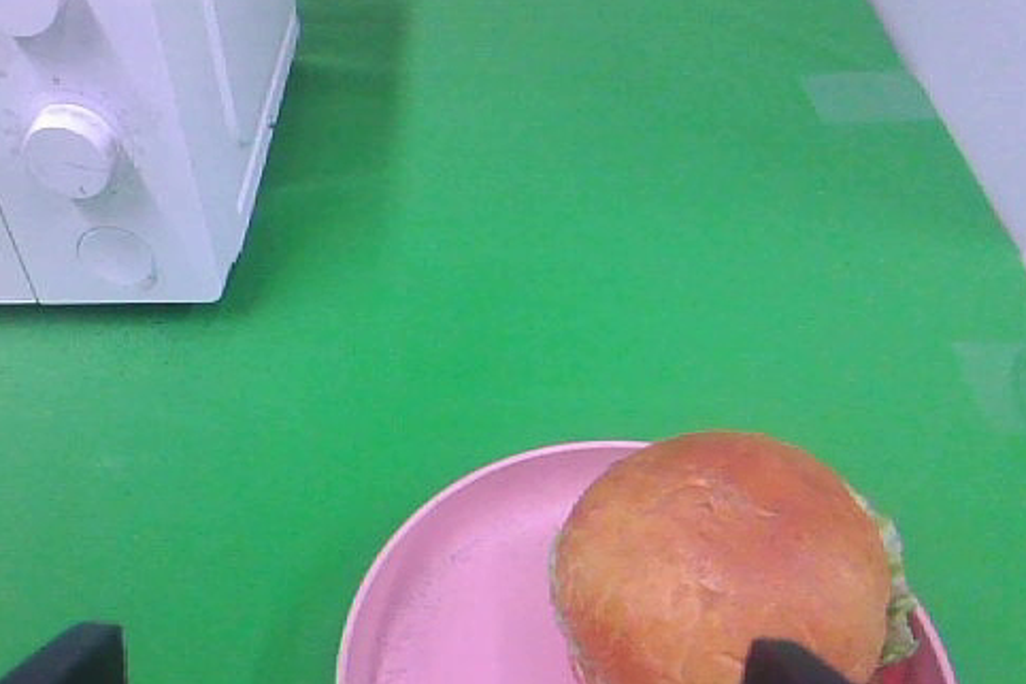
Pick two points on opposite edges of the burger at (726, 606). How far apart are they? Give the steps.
Real size ≈ 11.2 cm
Edges: (580, 678), (892, 525)
Size in the image = √((892 − 580)² + (678 − 525)²) = 347 px
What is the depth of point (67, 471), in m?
0.477
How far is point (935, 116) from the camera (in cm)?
64.2
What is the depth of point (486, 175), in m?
0.622
